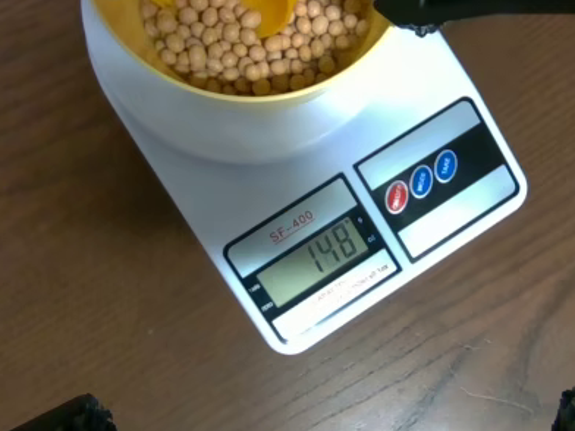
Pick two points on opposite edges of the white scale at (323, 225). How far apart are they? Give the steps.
Real size ≈ 14.9 cm
Edges: (194, 229), (456, 60)
Size in the image = sqrt((456 - 194)^2 + (229 - 60)^2) = 312 px
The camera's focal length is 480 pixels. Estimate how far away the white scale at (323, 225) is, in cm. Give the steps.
Depth = focal length * real size / size in the image = 480 * 14.9 / 312 = 22.9 cm
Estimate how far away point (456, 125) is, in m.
0.23
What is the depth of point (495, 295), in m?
0.25
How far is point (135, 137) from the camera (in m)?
0.21
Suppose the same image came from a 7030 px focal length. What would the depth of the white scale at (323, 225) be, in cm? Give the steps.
Depth = focal length * real size / size in the image = 7030 * 14.9 / 312 = 335.7 cm
